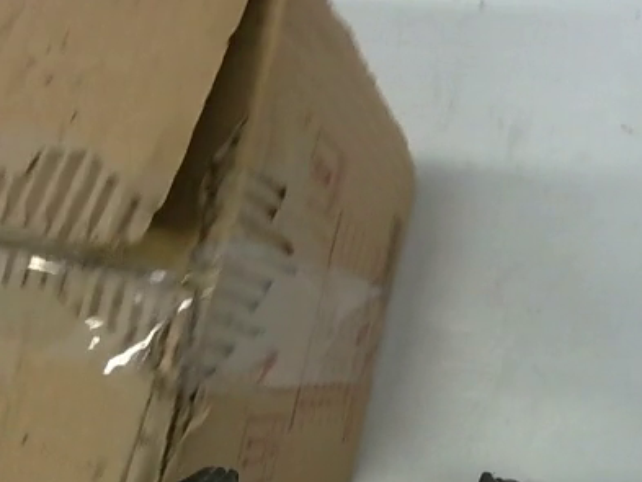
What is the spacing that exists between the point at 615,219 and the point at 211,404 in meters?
0.218

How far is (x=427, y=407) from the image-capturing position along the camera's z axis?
0.308 metres

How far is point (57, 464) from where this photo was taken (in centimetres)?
15.7

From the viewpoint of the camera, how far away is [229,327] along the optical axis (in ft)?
0.545

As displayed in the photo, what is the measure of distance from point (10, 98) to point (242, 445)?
0.113m

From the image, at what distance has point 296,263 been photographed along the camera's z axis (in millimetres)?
198

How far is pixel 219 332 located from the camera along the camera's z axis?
162 millimetres

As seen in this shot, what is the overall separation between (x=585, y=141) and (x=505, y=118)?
4.0 centimetres

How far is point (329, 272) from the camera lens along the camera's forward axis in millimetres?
227

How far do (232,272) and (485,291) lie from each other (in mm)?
179

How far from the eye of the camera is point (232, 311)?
0.166 m

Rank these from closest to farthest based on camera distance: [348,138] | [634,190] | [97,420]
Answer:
[97,420], [348,138], [634,190]

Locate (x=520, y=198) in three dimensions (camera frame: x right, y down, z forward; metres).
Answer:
(0.098, -0.021, 0.311)

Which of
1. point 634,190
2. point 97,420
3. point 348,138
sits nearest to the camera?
point 97,420

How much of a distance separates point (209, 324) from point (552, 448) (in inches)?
7.92

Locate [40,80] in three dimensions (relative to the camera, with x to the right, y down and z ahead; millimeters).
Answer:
(-71, -40, 169)

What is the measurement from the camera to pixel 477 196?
1.043 feet

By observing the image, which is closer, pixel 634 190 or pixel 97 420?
pixel 97 420

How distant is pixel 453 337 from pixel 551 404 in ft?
0.181

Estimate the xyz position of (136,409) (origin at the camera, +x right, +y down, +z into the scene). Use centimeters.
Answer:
(-4.3, 3.9, 15.1)

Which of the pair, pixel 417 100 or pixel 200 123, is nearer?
pixel 200 123

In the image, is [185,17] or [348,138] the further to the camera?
[348,138]

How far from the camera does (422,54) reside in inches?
13.46
